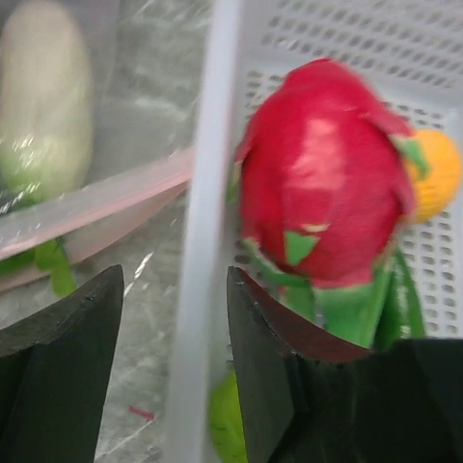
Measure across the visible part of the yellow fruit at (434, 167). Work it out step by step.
Real size ~ 5.1 cm
Edge pixels: (429, 129), (441, 211)
Size in the image = sqrt((441 - 429)**2 + (211 - 129)**2) = 83 px
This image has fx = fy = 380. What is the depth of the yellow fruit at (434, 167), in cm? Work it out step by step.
Distance from the camera = focal length * real size / size in the image = 380 * 5.1 / 83 = 23.3 cm
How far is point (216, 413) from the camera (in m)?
0.20
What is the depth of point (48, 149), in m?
0.22
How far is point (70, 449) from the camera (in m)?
0.09
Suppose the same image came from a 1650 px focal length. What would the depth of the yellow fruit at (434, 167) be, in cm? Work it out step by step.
Distance from the camera = focal length * real size / size in the image = 1650 * 5.1 / 83 = 101.4 cm
